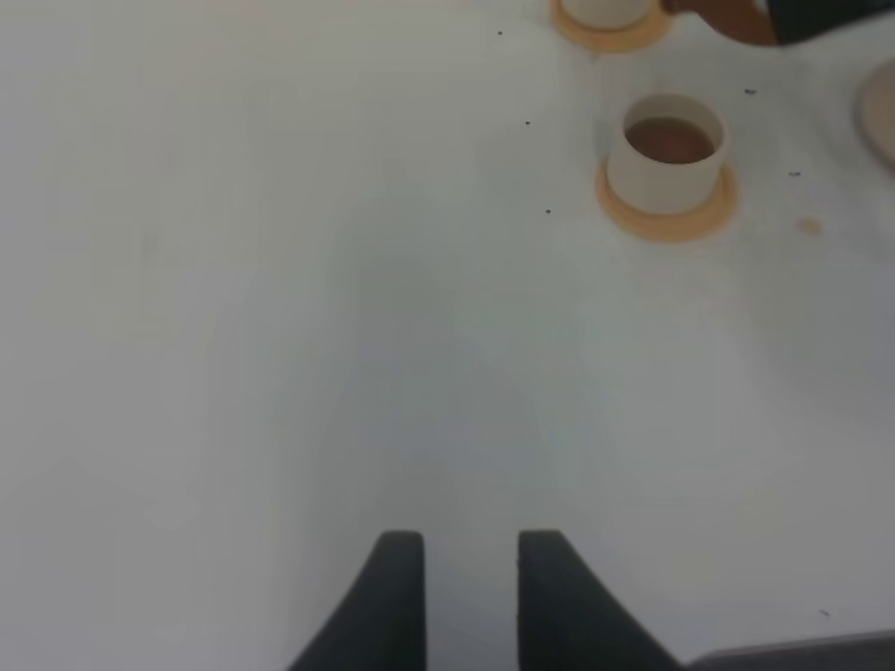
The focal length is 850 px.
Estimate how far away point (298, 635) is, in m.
0.373
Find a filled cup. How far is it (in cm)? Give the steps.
Location: (671, 147)
Opposite edges: (646, 212), (687, 96)
Span in pixels = √((687 - 646)² + (212 - 96)²) = 123 px
Actual span ≈ 6.3 cm
Distance from the camera = focal length × actual span / span in pixels = 850 × 6.3 / 123 = 43.5 cm
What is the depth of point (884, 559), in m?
0.361
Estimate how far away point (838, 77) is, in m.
0.488
